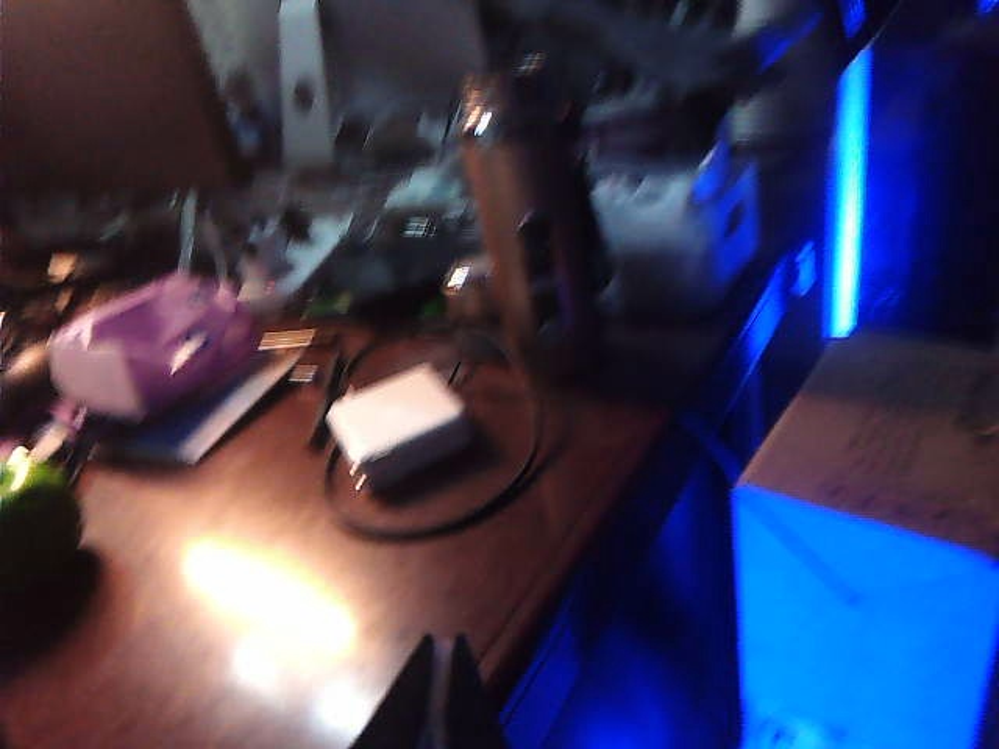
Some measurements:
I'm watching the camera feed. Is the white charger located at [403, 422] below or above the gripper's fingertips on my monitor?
In the frame, the white charger located at [403, 422] is above the gripper's fingertips.
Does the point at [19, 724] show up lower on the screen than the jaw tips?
Yes.
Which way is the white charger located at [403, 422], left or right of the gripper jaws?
Left, I think.
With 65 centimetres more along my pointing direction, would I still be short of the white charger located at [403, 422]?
No
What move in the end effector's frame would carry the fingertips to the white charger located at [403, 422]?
It's 6.7 centimetres to the left, 19.1 centimetres down and 31.8 centimetres forward in the gripper's frame.
